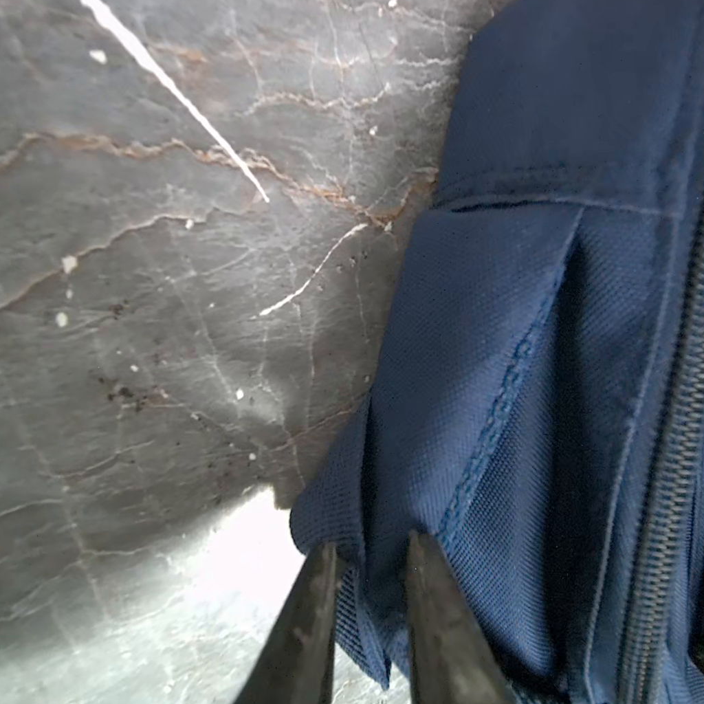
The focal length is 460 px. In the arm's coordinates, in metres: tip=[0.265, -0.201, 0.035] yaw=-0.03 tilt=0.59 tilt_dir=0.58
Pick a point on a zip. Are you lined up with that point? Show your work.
Zip: pixel (672, 473)
Where the gripper would land: (365, 578)
Gap right in the image ≈ 0.054 m
Gap up in the image ≈ 0.021 m
Image right, in the arm's axes = (cos(yaw), sin(yaw)) = (cos(-0.03), sin(-0.03)) = (1.000, -0.030)
Image up, in the arm's axes = (-sin(yaw), cos(yaw)) = (0.030, 1.000)
Move = gap right * image right + gap up * image up = 0.054 * (1.000, -0.030) + 0.021 * (0.030, 1.000) = (0.055, 0.019) m
Goal = tip + move = (0.265, -0.201) + (0.055, 0.019) = (0.320, -0.182) m
Distance to move = sqrt(0.055^2 + 0.019^2) = 0.058 m
Lined up (within 0.02 m)? 0.058 >= 0.02, so no
